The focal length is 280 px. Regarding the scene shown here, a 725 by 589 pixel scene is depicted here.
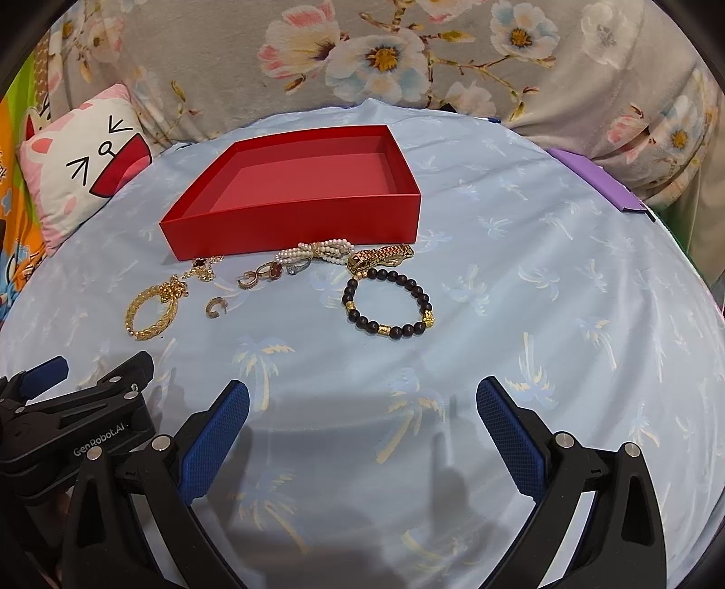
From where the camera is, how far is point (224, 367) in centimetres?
16.8

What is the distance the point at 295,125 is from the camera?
1.529ft

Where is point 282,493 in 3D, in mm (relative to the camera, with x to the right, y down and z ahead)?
(-43, 98, 118)

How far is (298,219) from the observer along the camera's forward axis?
222 millimetres

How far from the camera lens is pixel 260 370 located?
0.167m

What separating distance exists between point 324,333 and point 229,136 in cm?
56.8

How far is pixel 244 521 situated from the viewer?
10.5 centimetres

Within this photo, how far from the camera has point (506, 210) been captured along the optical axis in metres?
0.293

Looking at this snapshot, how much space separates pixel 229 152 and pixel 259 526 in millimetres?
448

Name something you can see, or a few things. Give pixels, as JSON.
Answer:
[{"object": "bead bracelet", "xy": [390, 308]}]

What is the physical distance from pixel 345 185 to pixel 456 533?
35.1 cm

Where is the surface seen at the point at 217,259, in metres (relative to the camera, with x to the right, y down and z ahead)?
(-0.140, -0.043, 0.240)

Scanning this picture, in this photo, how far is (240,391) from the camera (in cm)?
10.0

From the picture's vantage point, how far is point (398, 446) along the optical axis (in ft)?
0.446

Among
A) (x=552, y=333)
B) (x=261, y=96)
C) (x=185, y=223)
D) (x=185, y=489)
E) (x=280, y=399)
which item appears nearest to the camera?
(x=185, y=489)

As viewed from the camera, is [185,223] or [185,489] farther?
[185,223]

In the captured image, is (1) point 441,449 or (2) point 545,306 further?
(2) point 545,306

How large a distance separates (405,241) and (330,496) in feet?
0.675
